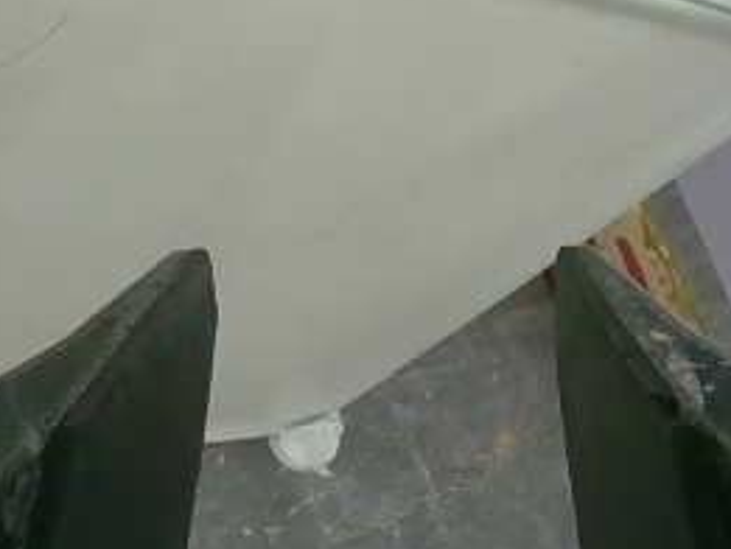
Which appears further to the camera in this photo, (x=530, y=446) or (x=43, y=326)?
(x=530, y=446)

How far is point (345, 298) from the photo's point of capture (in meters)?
0.371

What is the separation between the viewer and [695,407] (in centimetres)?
9.1

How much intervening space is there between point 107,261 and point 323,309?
3.76 inches

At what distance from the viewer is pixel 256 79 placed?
0.769 feet

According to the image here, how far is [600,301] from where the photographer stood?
0.120 m

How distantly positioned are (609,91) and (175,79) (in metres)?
0.120

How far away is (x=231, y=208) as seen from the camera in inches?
11.27

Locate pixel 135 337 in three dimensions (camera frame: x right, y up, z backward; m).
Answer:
(-0.023, -0.006, -0.111)

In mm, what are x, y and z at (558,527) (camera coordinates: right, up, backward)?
(101, -130, -585)

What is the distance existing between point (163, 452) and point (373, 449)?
427 millimetres

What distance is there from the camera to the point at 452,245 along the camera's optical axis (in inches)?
13.81

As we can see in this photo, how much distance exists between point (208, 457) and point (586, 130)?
0.254 m

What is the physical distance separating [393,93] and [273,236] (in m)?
0.070

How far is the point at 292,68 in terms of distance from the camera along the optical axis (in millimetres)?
235

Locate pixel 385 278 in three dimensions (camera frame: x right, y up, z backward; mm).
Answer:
(7, -1, -364)

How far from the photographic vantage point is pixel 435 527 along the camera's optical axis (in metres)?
0.539

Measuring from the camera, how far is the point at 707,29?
268mm

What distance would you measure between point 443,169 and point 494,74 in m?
0.045
